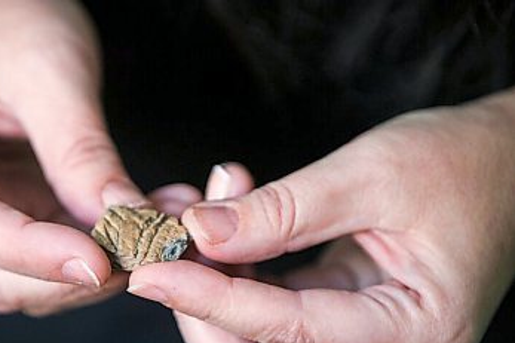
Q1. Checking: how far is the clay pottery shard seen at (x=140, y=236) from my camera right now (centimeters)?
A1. 35.3 cm

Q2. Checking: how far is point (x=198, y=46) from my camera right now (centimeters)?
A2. 39.1 cm

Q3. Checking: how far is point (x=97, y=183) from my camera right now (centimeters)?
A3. 36.4 cm

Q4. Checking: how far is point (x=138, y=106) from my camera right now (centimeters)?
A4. 41.5 cm

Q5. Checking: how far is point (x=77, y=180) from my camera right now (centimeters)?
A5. 36.6 cm

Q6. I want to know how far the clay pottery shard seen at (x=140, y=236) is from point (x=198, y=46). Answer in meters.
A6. 0.069 m

